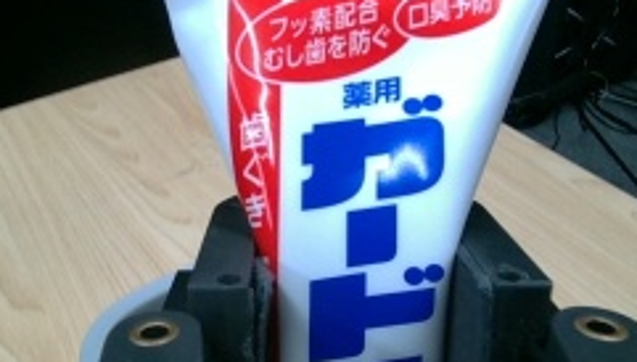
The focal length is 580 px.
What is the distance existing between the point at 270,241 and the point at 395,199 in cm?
1.8

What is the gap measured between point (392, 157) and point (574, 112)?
1.87 m

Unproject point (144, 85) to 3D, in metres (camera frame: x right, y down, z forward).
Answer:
(-0.149, -0.081, 0.486)

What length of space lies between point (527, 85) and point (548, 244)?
1.40m

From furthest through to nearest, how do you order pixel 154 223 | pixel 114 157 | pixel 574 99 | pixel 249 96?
1. pixel 574 99
2. pixel 114 157
3. pixel 154 223
4. pixel 249 96

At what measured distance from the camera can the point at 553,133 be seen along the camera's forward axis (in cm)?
168.2

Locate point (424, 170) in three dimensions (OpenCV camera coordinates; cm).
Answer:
(1.4, -0.1, 7.8)

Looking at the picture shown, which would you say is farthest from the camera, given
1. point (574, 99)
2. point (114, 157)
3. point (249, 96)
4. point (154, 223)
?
point (574, 99)

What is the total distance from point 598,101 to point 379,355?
6.400 ft

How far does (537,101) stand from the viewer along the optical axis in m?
1.68

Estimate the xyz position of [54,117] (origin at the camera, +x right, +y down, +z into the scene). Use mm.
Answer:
(-208, -50, 444)

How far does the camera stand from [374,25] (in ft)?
0.23

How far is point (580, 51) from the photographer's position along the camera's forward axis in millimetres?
1723

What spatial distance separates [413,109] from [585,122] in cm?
182.3

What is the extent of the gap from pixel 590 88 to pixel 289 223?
1950 mm

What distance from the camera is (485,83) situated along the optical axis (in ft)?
0.25

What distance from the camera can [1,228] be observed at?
346 mm

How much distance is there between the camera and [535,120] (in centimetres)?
169.8

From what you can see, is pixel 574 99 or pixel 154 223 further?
pixel 574 99

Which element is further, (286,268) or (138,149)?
(138,149)

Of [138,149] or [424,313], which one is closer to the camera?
[424,313]

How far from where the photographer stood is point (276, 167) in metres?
0.08

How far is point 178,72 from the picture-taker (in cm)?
50.4
